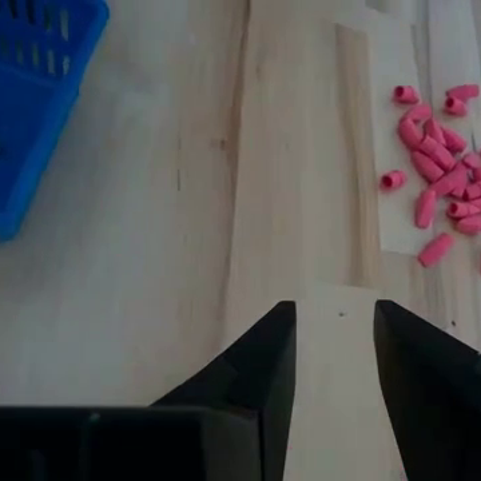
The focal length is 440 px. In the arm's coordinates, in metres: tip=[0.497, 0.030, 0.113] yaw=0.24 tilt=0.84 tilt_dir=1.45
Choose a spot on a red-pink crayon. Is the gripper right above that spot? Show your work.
Red-pink crayon: at (440, 246)
Going straight down, the gripper lands at: (229, 371)
Gap right in the image ~ 0.129 m
Gap up in the image ~ 0.083 m
Image right, in the arm's axes = (cos(yaw), sin(yaw)) = (cos(0.24), sin(0.24)) = (0.971, 0.238)
Image up, in the arm's axes = (-sin(yaw), cos(yaw)) = (-0.238, 0.971)
Move = gap right * image right + gap up * image up = 0.129 * (0.971, 0.238) + 0.083 * (-0.238, 0.971) = (0.106, 0.111) m
New position = tip + move = (0.497, 0.030) + (0.106, 0.111) = (0.603, 0.141) m
Length of the move = sqrt(0.106**2 + 0.111**2) = 0.153 m
Lined up (within 0.02 m)? 0.153 >= 0.02, so no
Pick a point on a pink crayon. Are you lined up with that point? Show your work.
Pink crayon: at (424, 206)
Going straight down, the gripper lands at: (229, 371)
Gap right in the image ~ 0.120 m
Gap up in the image ~ 0.109 m
Image right, in the arm's axes = (cos(yaw), sin(yaw)) = (cos(0.24), sin(0.24)) = (0.971, 0.238)
Image up, in the arm's axes = (-sin(yaw), cos(yaw)) = (-0.238, 0.971)
Move = gap right * image right + gap up * image up = 0.120 * (0.971, 0.238) + 0.109 * (-0.238, 0.971) = (0.091, 0.134) m
New position = tip + move = (0.497, 0.030) + (0.091, 0.134) = (0.588, 0.164) m
Length of the move = sqrt(0.091**2 + 0.134**2) = 0.162 m
Lined up (within 0.02 m)? 0.162 >= 0.02, so no
